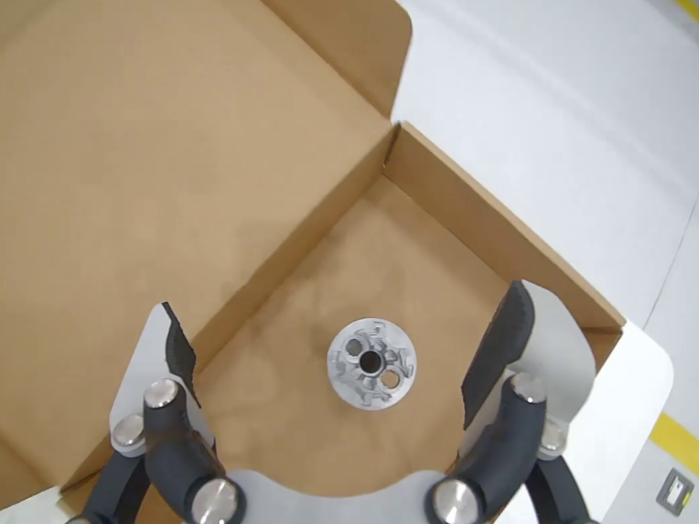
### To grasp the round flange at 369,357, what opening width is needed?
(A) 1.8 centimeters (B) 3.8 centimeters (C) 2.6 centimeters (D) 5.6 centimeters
(D) 5.6 centimeters

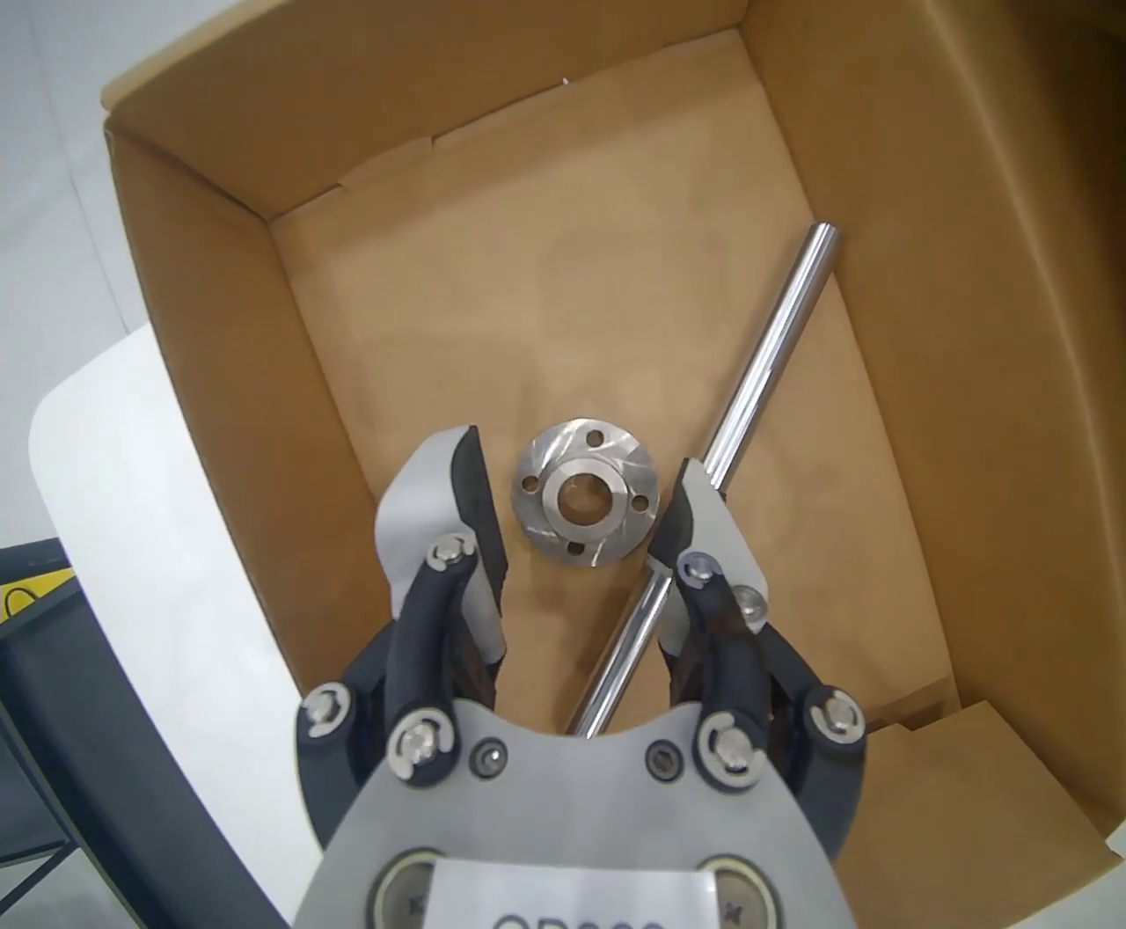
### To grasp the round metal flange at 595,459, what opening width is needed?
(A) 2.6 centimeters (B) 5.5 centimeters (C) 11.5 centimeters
(B) 5.5 centimeters

